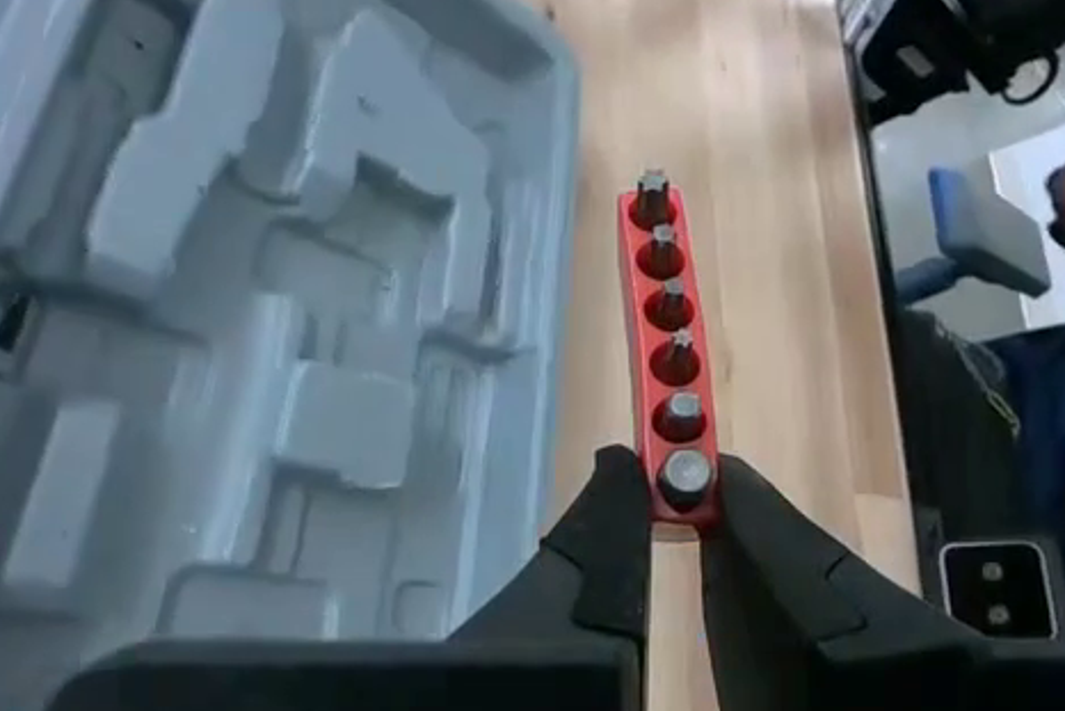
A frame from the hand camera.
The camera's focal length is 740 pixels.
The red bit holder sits 10cm from the camera.
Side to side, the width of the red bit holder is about 1cm.
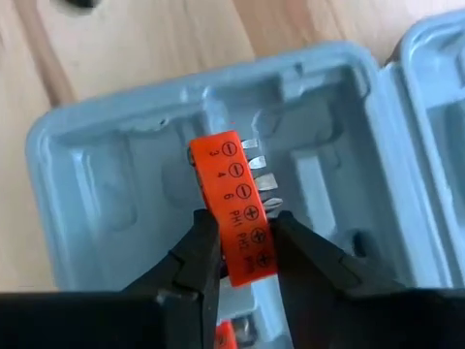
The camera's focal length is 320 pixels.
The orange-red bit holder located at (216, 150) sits 10cm from the camera.
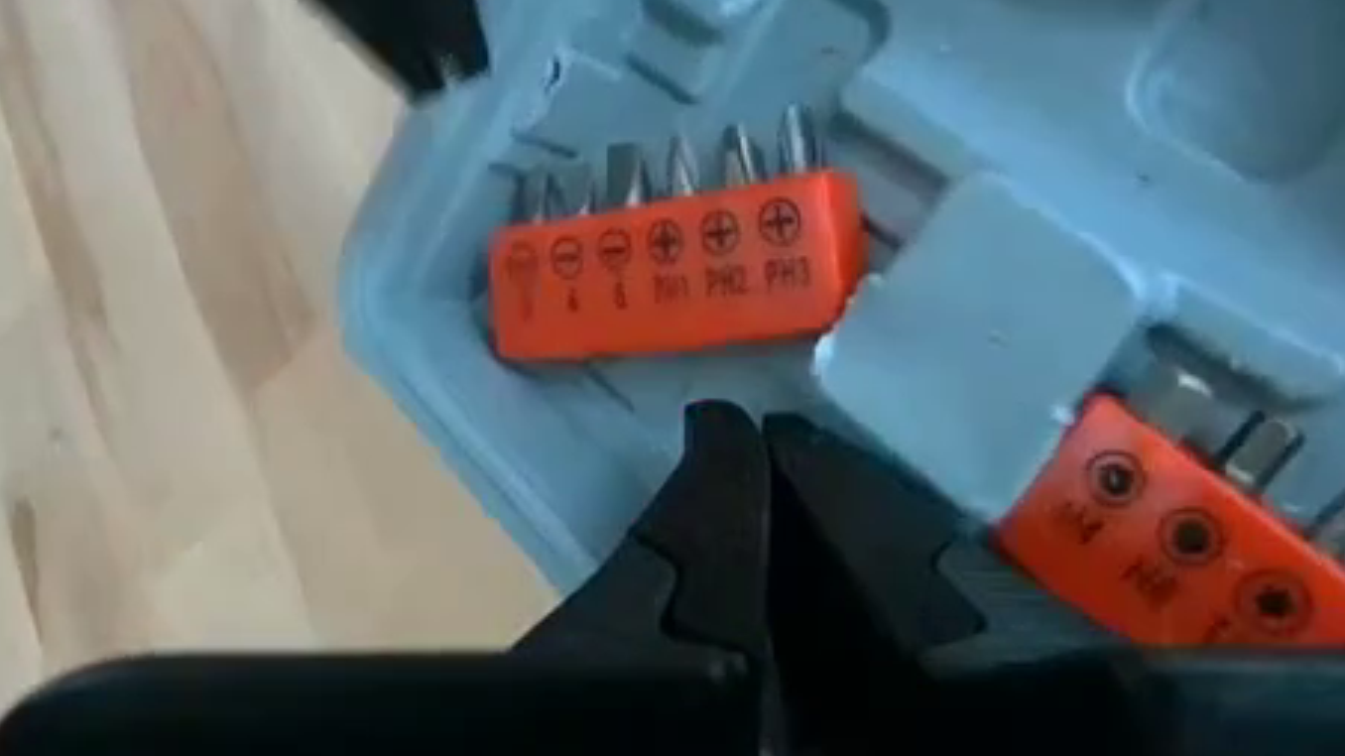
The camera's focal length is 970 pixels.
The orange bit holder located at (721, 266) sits 11cm from the camera.
